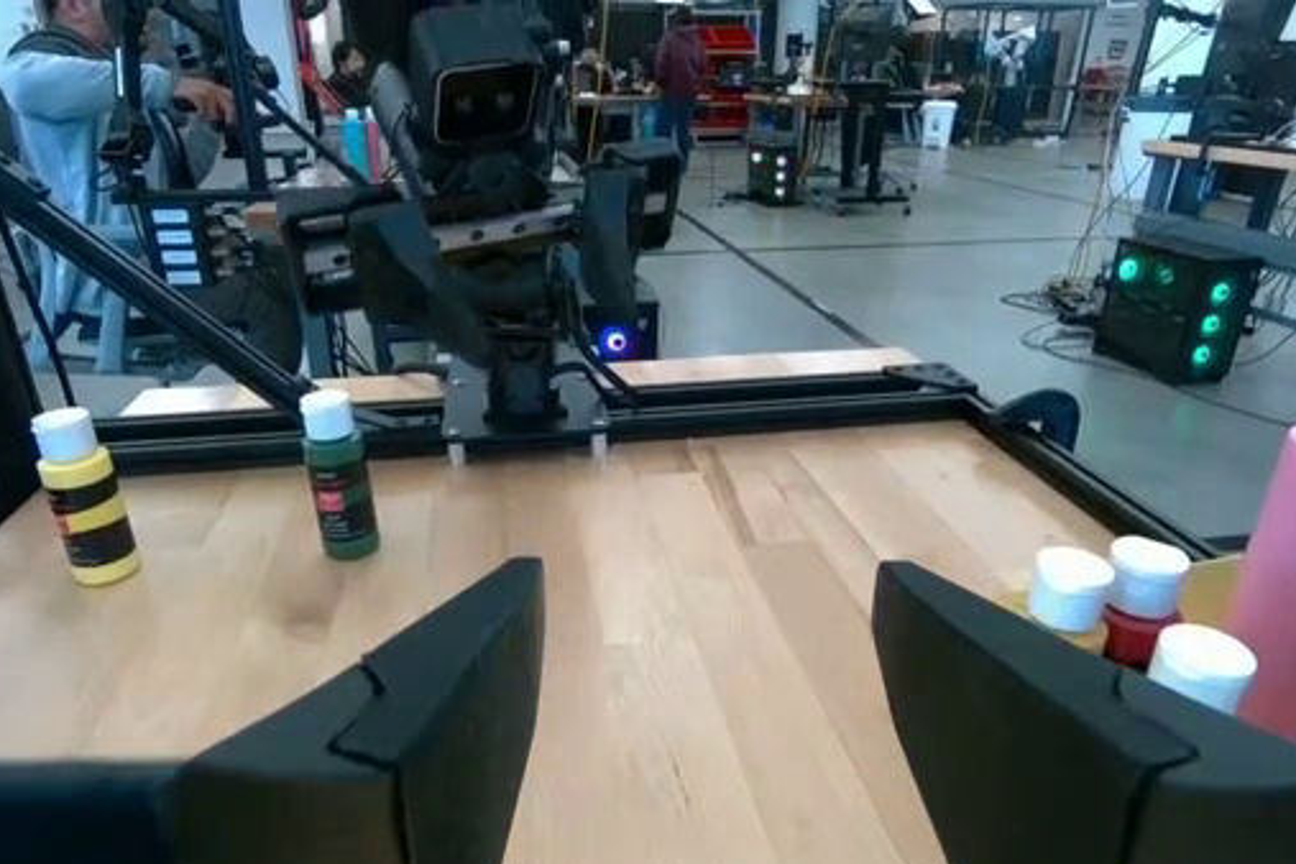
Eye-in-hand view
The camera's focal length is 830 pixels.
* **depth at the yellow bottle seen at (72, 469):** 17.6 in
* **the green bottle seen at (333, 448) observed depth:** 18.6 in
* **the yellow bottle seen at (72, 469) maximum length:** 4.0 in
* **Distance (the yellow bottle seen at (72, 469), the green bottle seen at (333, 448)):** 5.4 in
